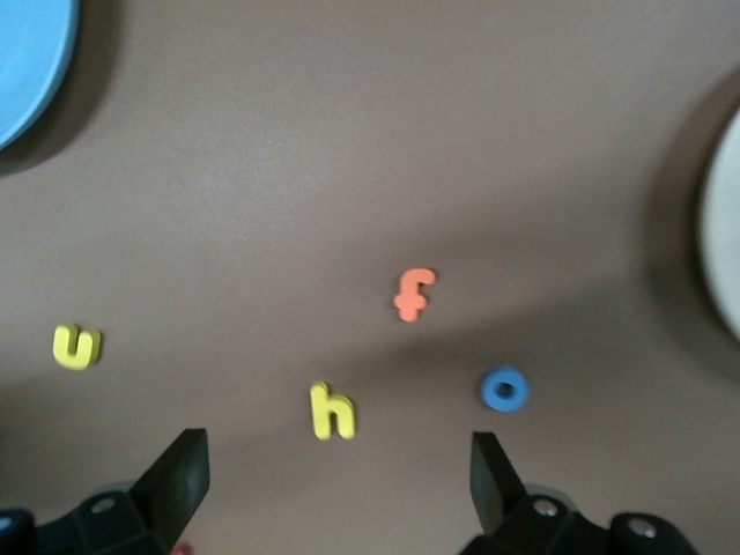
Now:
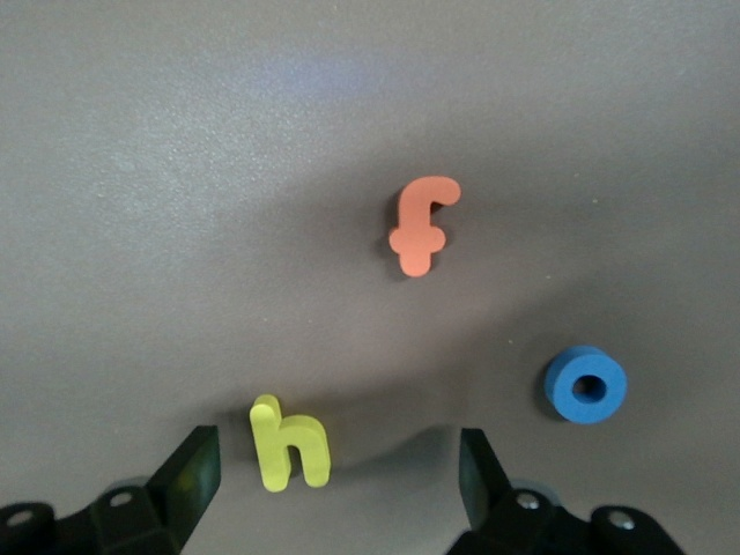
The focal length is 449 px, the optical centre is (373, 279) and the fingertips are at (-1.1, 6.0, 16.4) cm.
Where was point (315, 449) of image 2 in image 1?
[346, 416]
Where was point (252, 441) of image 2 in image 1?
[310, 407]
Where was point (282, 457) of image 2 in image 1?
[327, 419]
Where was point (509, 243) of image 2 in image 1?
[462, 304]
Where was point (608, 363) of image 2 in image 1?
[518, 377]
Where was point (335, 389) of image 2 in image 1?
[361, 380]
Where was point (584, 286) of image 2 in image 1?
[504, 330]
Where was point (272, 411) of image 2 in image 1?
[322, 390]
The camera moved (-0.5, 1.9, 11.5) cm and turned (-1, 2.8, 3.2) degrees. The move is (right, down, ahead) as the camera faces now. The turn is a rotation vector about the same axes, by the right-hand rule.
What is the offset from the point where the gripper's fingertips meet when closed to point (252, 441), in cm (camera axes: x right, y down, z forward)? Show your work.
Match in image 1: (310, 407)
Lens distortion: small
Without the rotation = (310, 407) rotated by (1, -2.8, -3.2) degrees = (295, 403)
Shift in x = 295 - 252 = 43 px
Pixels from centre = 295 - 373 = -78 px
Depth = (focal length · move right - pixels from centre · move ahead) / shift = (449 · (-0.5) - (-78) · 11.5) / 43 = (-224.5 - (-897)) / 43 = 672.5 / 43 = 15.6 cm
Right of the camera = (x - centre x) · depth / focal length = (252 - 373) · 15.6 / 449 = -4.2 cm
Down from the camera = (y - centre y) · depth / focal length = (441 - 279) · 15.6 / 449 = 5.6 cm
From the fingertips = (right, down, depth) - fingertips = (-4.2, 5.6, 15.6) - (-1.1, 6.0, 16.4) = (-3.1, -0.4, -0.8) cm
Between the fingers? maybe
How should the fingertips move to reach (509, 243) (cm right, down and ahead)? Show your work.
Match in image 1: (462, 304)
Lens distortion: small
Without the rotation = (462, 304) rotated by (1, -2.8, -3.2) degrees = (440, 292)
Shift in x = 440 - 509 = -69 px
Pixels from centre = 440 - 373 = 67 px
Depth = (focal length · move right - pixels from centre · move ahead) / shift = (449 · (-0.5) - 67 · 11.5) / (-69) = (-224.5 - 770.5) / (-69) = -995 / (-69) = 14.4 cm
Right of the camera = (x - centre x) · depth / focal length = (509 - 373) · 14.4 / 449 = 4.4 cm
Down from the camera = (y - centre y) · depth / focal length = (243 - 279) · 14.4 / 449 = -1.2 cm
From the fingertips = (right, down, depth) - fingertips = (4.4, -1.2, 14.4) - (-1.1, 6.0, 16.4) = (5.5, -7.2, -2.0) cm
Between the fingers? no
